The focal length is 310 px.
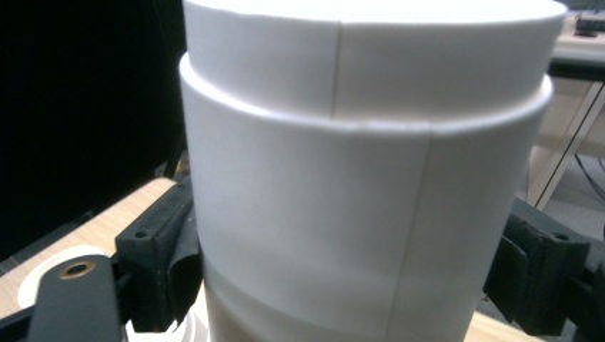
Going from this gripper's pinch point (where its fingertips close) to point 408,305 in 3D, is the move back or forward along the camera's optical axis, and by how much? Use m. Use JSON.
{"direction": "back", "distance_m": 0.057}

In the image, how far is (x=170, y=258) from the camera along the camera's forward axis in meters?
0.069

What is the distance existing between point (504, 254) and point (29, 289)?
63.9 cm

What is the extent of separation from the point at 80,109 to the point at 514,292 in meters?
1.004

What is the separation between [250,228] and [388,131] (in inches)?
1.09

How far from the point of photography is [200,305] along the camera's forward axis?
17.51 inches

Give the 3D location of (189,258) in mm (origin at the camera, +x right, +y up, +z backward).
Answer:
(-26, -20, -70)

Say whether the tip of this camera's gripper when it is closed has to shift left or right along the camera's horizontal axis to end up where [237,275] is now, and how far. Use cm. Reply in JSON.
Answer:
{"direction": "left", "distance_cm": 2.1}

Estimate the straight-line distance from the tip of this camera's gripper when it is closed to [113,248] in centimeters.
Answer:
55.4

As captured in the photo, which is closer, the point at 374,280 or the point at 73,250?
the point at 374,280

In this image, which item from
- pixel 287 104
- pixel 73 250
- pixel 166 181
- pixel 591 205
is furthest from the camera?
pixel 591 205

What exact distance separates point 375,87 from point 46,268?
0.658 metres

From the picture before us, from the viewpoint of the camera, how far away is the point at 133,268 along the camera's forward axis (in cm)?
6.5

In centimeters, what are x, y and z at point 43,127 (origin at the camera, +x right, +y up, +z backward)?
(-63.7, 10.7, -75.9)

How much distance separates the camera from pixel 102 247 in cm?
53.8

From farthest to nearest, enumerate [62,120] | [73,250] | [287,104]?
[62,120] → [73,250] → [287,104]

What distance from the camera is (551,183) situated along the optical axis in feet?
4.450

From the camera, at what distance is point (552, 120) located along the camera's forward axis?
4.107 feet

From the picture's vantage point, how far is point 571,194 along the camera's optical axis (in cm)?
149.5

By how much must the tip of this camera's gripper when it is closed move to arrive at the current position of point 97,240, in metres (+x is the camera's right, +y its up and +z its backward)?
(-0.375, -0.118, -0.441)

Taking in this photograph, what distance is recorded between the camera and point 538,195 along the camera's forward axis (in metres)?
1.417

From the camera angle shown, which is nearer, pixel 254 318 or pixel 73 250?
pixel 254 318

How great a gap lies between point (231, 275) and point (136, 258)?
0.022 metres

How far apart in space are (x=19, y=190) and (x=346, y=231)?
3.239ft

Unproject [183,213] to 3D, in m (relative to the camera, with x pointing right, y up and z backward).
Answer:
(-0.030, -0.011, -0.077)

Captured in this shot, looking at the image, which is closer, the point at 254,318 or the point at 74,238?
the point at 254,318

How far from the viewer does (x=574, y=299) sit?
64mm
